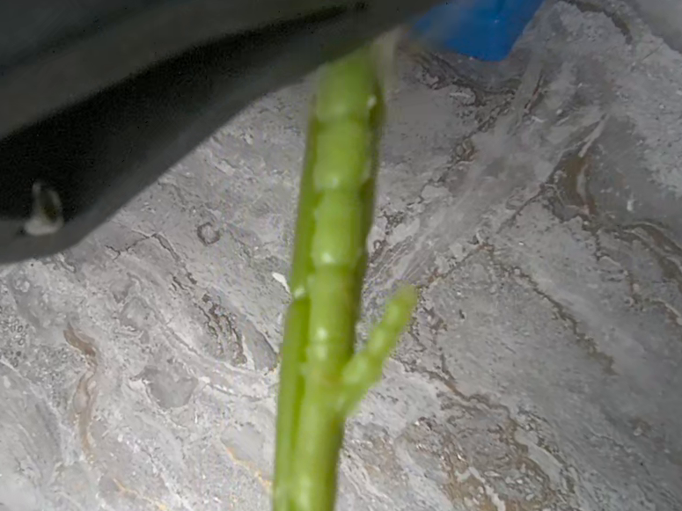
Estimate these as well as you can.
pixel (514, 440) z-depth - 25cm.
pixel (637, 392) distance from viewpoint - 25cm.
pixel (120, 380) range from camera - 30cm.
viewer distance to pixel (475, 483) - 25cm.
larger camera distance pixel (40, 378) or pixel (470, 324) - Pixel (40, 378).
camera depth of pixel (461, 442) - 26cm.
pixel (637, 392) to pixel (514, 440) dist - 5cm.
